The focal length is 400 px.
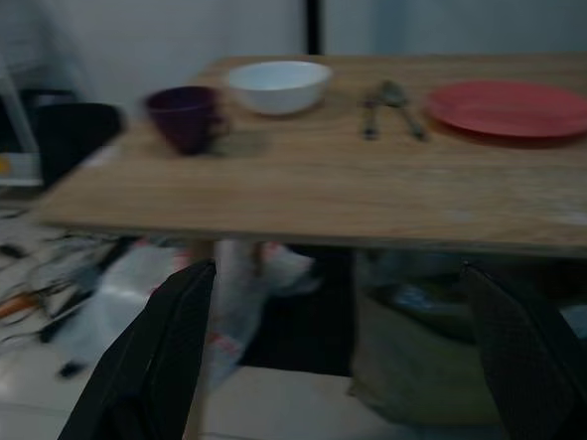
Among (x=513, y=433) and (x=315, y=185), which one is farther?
(x=315, y=185)

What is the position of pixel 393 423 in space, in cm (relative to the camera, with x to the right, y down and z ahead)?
(21.3, 43.3, 84.7)

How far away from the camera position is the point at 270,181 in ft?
1.289

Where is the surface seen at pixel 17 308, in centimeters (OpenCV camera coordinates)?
(-82.3, 26.3, 118.8)

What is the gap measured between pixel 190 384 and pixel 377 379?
2.607 ft

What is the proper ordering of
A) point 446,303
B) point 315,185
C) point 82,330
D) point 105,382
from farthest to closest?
point 82,330 > point 446,303 > point 315,185 > point 105,382

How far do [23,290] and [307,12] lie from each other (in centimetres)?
118.4

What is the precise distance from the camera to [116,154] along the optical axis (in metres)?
0.467

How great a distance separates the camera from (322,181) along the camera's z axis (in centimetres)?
38.6

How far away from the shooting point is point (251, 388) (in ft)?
3.061

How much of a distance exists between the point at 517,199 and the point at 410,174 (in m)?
0.094

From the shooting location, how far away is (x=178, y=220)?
35.4cm

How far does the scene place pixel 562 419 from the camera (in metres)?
0.067

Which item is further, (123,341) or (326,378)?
(326,378)

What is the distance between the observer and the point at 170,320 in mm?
79

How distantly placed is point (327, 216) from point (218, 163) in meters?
0.154

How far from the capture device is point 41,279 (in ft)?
4.231

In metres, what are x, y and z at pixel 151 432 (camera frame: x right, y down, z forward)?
(-0.024, 0.037, 0.069)

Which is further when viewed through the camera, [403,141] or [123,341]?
[403,141]

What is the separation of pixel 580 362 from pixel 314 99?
503mm

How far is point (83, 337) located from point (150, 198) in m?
0.705

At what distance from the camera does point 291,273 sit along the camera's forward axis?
1173 millimetres

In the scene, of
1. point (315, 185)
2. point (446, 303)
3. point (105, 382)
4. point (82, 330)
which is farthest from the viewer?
point (82, 330)
